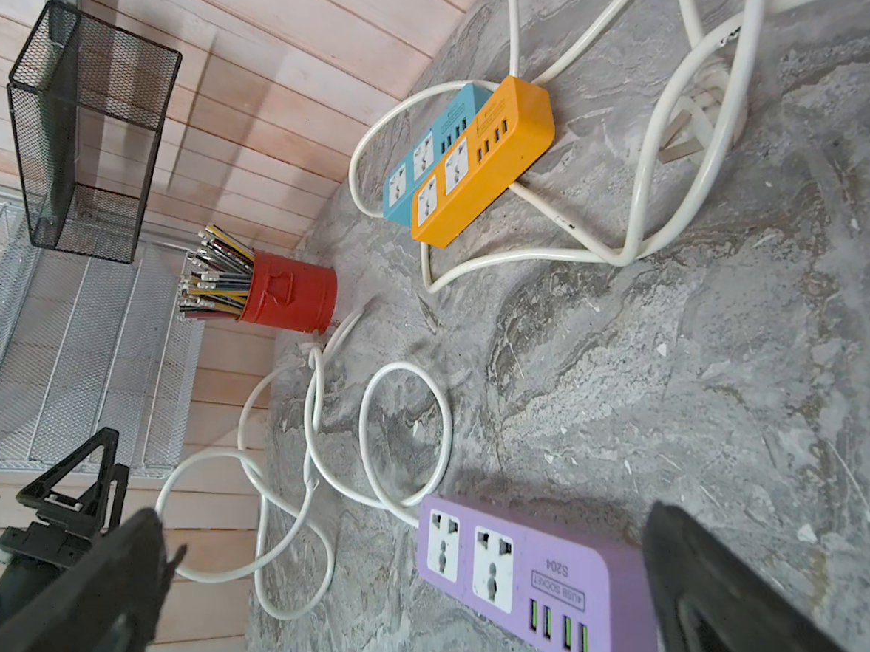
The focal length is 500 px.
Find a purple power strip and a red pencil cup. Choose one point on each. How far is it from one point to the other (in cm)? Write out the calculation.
Purple power strip: pixel (551, 582), depth: about 24.6 cm
Red pencil cup: pixel (295, 289), depth: about 65.0 cm
Gap in the image plane: about 24.8 cm
Depth gap = 65.0 - 24.6 = 40.4 cm
Distance = sqrt(gap in the image plane^2 + depth gap^2) = sqrt(24.8^2 + 40.4^2) = 47.4 cm
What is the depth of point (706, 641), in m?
0.08
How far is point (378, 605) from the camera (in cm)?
43.2
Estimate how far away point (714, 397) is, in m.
0.23
